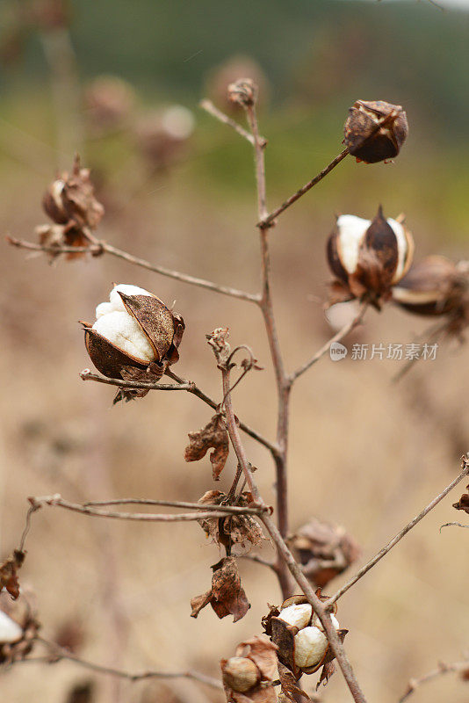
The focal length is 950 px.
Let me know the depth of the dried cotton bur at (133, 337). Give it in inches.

13.1 in.

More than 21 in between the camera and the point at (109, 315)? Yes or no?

No.

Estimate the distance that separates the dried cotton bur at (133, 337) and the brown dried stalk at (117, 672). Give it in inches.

6.6 in.

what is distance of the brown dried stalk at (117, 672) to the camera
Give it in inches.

16.4 in.

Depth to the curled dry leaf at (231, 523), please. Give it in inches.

12.6 in.

